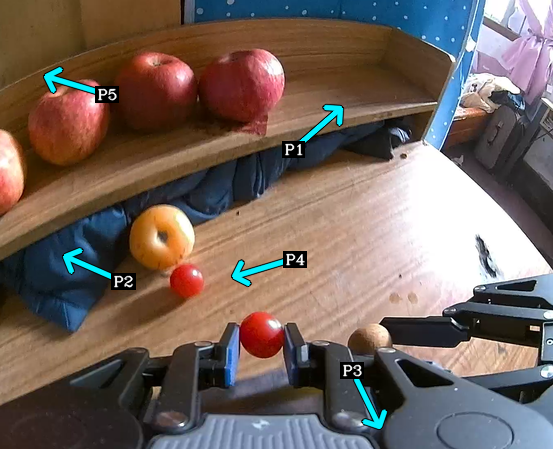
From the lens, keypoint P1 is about 274 mm away.
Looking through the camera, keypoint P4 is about 221 mm away.
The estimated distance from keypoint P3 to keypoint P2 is 208 mm.
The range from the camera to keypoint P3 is 51 mm.
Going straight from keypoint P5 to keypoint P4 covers 226 mm.
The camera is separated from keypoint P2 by 172 mm.
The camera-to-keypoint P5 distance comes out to 168 mm.
